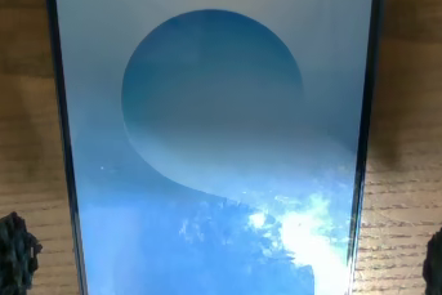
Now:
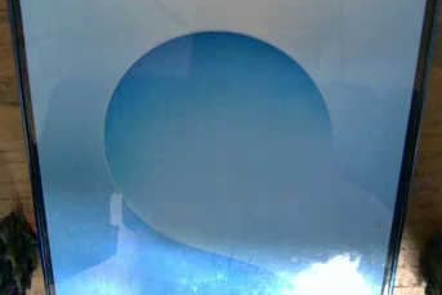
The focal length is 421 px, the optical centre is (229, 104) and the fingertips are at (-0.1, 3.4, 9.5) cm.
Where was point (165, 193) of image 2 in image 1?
[169, 144]
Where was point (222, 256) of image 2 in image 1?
[218, 197]
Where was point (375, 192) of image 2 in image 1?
[339, 138]
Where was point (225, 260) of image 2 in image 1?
[221, 200]
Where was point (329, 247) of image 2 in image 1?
[304, 187]
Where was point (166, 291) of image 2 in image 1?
[172, 228]
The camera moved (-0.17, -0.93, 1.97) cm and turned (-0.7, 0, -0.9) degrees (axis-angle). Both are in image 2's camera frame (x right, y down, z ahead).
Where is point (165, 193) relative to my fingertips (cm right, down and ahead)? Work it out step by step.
In image 1: (169, 144)
Lens distortion: small
With the camera's turn undone = (169, 144) rotated by (0.7, 0, 0.9) degrees = (168, 138)
Disparity in y = 138 − 193 = -55 px
Pixels from centre = 138 − 104 = 34 px
Depth = (focal length × move down − pixels from centre × move ahead) / disparity = (421 × (-0.93) − 34 × 1.97) / (-55) = (-391.53 − 66.98) / (-55) = -458.51 / (-55) = 8.3 cm
Right of the camera = (x − centre x) × depth / focal length = (165 − 229) × 8.3 / 421 = -1.3 cm
Down from the camera = (y − centre y) × depth / focal length = (193 − 104) × 8.3 / 421 = 1.8 cm
From the fingertips = (right, down, depth) − fingertips = (-1.3, 1.8, 8.3) − (-0.1, 3.4, 9.5) = (-1.2, -1.6, -1.2) cm
Between the fingers? no
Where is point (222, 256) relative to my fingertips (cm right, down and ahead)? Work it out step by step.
In image 1: (218, 197)
Lens distortion: small
With the camera's turn undone = (218, 197) rotated by (0.7, 0, 0.9) degrees = (217, 191)
Disparity in y = 191 − 256 = -65 px
Pixels from centre = 191 − 104 = 87 px
Depth = (focal length × move down − pixels from centre × move ahead) / disparity = (421 × (-0.93) − 87 × 1.97) / (-65) = (-391.53 − 171.39) / (-65) = -562.92 / (-65) = 8.7 cm
Right of the camera = (x − centre x) × depth / focal length = (222 − 229) × 8.7 / 421 = -0.1 cm
Down from the camera = (y − centre y) × depth / focal length = (256 − 104) × 8.7 / 421 = 3.1 cm
From the fingertips = (right, down, depth) − fingertips = (-0.1, 3.1, 8.7) − (-0.1, 3.4, 9.5) = (0.0, -0.3, -0.8) cm
Between the fingers? yes
